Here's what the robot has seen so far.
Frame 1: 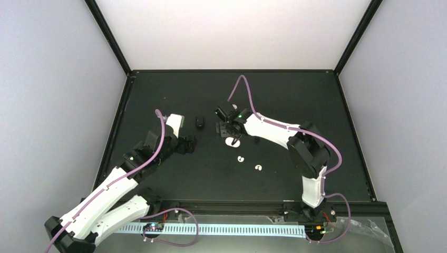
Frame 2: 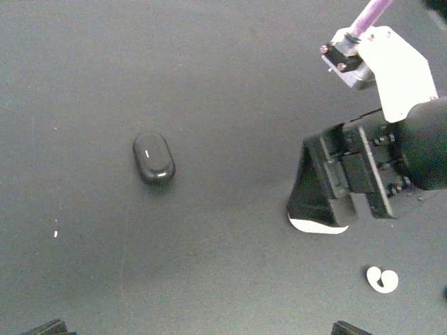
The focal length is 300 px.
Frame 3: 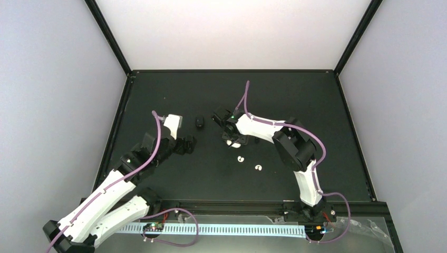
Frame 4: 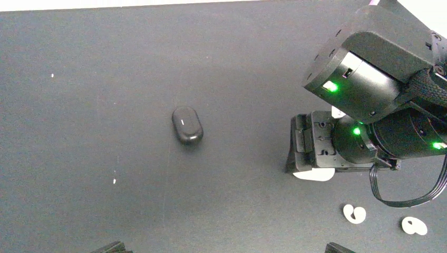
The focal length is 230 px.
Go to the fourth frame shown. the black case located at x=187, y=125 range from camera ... 339 mm
